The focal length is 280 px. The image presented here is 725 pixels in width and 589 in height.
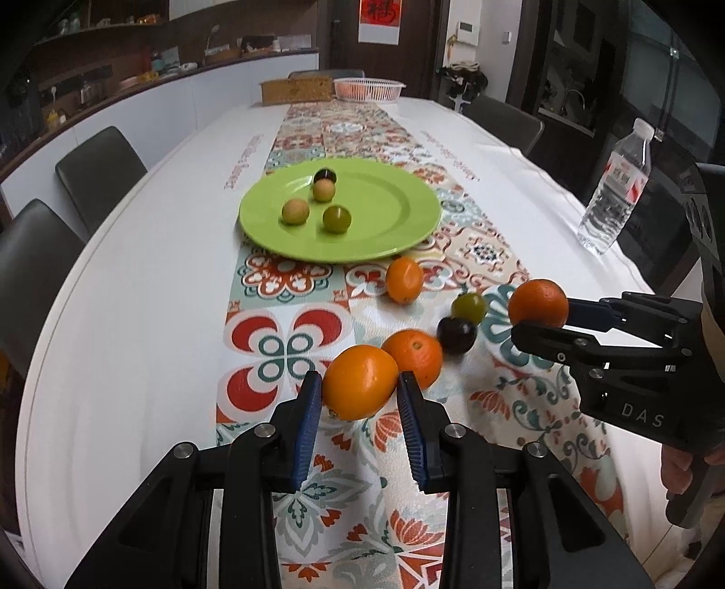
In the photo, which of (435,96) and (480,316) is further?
(435,96)

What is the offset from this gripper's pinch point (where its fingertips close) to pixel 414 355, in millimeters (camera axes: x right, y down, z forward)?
(32, -7, 26)

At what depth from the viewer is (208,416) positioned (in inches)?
6.12

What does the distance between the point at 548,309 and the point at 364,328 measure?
0.421ft

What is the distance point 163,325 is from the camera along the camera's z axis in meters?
0.197

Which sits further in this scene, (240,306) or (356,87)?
(356,87)

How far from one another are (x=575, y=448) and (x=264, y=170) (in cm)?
50.3

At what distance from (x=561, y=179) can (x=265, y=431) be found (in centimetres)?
274.6

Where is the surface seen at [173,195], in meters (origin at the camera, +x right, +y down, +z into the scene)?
(-0.294, -0.176, 0.342)

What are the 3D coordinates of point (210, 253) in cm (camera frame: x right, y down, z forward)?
(-15.4, -5.6, 25.5)

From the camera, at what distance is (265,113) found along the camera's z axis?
0.679 m

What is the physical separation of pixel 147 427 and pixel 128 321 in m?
0.113

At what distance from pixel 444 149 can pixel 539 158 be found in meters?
1.907

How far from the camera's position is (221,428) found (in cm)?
15.2

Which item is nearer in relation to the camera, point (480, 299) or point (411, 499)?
point (411, 499)

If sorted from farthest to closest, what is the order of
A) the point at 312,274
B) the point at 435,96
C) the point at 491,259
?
the point at 435,96
the point at 491,259
the point at 312,274

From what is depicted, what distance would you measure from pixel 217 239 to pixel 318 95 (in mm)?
841

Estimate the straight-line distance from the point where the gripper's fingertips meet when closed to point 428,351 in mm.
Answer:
50

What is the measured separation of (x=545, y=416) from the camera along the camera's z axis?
161 millimetres

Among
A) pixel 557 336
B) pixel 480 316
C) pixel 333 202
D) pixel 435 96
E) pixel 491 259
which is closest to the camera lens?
pixel 557 336

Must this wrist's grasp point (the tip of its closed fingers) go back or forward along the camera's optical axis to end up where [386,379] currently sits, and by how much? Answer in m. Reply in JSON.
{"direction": "back", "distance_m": 0.018}

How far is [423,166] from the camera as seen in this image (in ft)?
1.322

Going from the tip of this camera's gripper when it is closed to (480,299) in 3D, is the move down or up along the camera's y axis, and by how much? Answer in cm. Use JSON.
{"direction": "up", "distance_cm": 4.1}

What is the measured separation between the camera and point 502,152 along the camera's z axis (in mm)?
535

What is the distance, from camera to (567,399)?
16.8cm

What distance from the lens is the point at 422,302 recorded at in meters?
0.223

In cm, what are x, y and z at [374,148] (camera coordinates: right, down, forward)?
(2.7, -28.6, 44.4)
